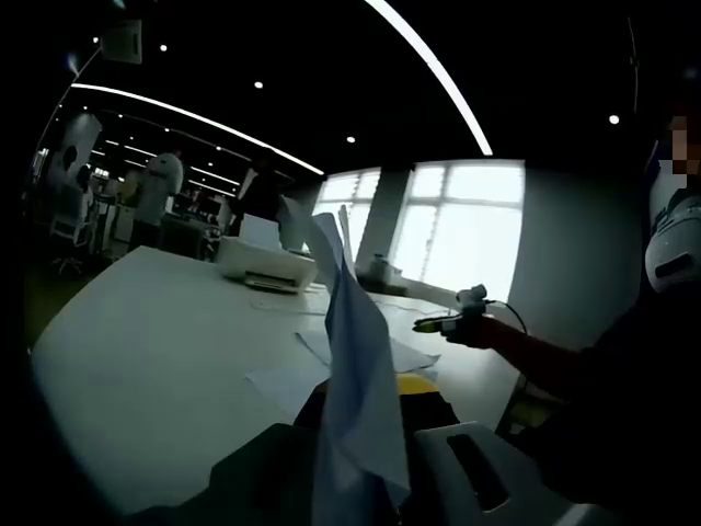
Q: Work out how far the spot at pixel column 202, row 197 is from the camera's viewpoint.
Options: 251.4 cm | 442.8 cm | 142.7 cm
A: 442.8 cm
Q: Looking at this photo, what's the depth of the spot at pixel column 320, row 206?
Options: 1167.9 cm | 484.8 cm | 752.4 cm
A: 484.8 cm
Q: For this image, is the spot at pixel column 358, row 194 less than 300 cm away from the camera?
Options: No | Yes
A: No
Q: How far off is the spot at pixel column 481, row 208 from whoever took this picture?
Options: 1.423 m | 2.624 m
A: 2.624 m
